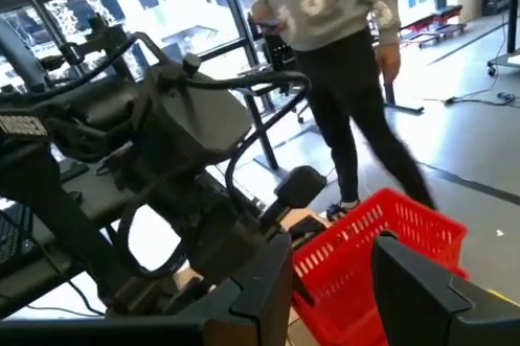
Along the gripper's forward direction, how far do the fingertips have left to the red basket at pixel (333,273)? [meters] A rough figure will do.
0.28 m.
